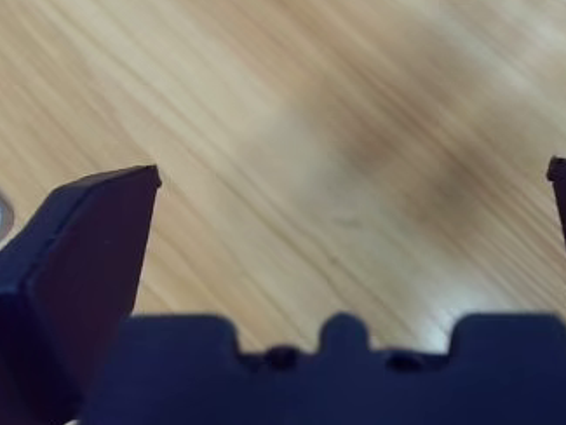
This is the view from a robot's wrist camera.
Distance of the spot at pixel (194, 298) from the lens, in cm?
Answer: about 25.8cm
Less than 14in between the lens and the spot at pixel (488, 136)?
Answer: yes
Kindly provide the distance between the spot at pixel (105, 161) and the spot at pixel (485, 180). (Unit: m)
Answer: about 0.189m
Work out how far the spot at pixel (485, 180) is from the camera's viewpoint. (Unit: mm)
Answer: about 233mm
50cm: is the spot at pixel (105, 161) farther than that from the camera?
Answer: no
